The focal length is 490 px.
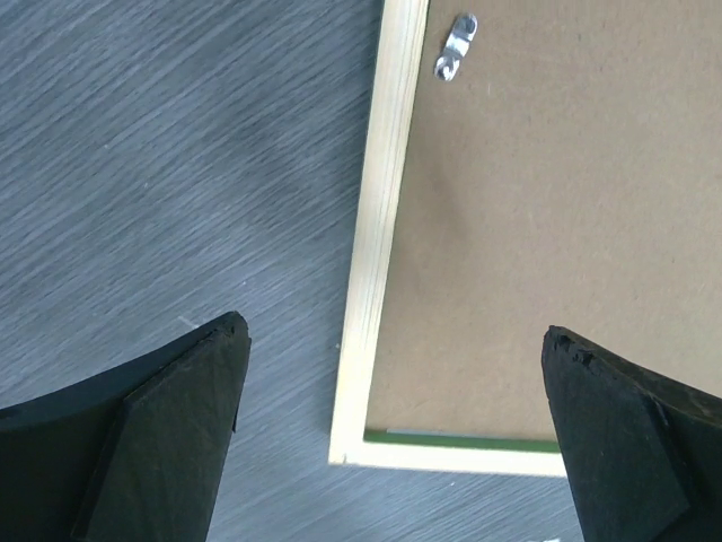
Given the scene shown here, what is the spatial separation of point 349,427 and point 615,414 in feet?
0.556

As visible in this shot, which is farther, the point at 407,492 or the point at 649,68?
the point at 407,492

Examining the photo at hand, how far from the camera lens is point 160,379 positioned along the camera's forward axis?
98mm

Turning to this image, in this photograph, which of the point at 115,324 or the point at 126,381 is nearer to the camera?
the point at 126,381

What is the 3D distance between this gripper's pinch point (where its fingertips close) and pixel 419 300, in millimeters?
77

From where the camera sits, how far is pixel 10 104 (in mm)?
192

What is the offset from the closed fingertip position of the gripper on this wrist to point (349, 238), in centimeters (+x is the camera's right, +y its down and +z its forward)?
(-1.6, -3.3, 6.4)

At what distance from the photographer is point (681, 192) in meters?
0.196

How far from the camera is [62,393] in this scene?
0.092m

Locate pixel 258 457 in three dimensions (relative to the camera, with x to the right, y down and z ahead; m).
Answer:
(-0.052, 0.097, 0.257)

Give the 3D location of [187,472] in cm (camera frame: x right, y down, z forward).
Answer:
(-3.8, 4.4, 11.0)

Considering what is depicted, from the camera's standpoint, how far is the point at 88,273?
0.714ft

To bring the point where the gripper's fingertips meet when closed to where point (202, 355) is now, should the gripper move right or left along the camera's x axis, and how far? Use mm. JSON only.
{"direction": "left", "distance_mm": 48}

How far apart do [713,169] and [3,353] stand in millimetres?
321

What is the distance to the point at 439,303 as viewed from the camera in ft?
0.738

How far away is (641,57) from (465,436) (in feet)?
0.636

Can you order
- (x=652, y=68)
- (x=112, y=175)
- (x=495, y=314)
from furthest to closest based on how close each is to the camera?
(x=495, y=314), (x=112, y=175), (x=652, y=68)

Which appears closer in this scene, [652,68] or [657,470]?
[657,470]

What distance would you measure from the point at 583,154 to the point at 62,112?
0.203 m

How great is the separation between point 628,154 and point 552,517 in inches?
8.42

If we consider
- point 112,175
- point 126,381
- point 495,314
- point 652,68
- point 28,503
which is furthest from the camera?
point 495,314

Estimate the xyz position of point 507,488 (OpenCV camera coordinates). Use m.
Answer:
(0.083, 0.123, 0.268)

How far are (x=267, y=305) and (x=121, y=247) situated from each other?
2.54 inches

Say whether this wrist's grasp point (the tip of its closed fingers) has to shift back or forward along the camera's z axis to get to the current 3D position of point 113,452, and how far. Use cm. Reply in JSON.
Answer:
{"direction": "back", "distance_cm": 6.6}

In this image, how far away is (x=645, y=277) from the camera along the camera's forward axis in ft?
0.701

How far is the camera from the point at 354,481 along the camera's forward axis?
0.264 metres

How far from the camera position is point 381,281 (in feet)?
0.721
